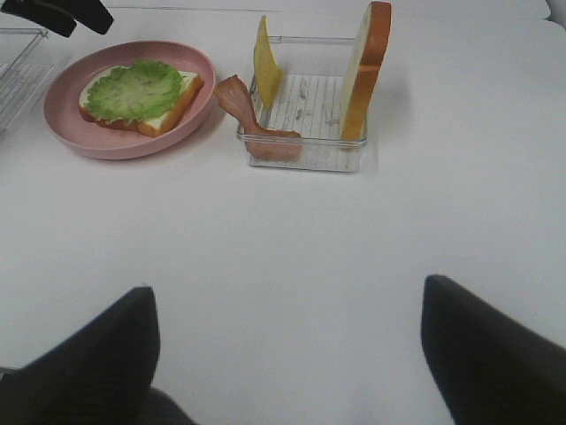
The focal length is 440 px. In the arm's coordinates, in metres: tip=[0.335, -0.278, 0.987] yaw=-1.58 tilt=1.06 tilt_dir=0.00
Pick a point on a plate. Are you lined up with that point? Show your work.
Plate: pixel (116, 142)
Where the gripper would land if lowered vertically: below the picture
Gap right in the picture ≈ -0.185 m
Gap up in the picture ≈ 0.321 m
Picture right, in the arm's axes = (cos(yaw), sin(yaw)) = (cos(-1.58), sin(-1.58)) = (-0.009, -1.000)
Picture up, in the arm's axes = (-sin(yaw), cos(yaw)) = (1.000, -0.009)
Move = gap right × picture right + gap up × picture up = -0.185 × (-0.009, -1.000) + 0.321 × (1.000, -0.009) = (0.323, 0.182) m
Target = tip + move = (0.335, -0.278) + (0.323, 0.182) = (0.658, -0.096) m
Length of the move = √(0.323² + 0.182²) = 0.371 m
Lined up (within 0.02 m)? 0.371 ≥ 0.02, so no
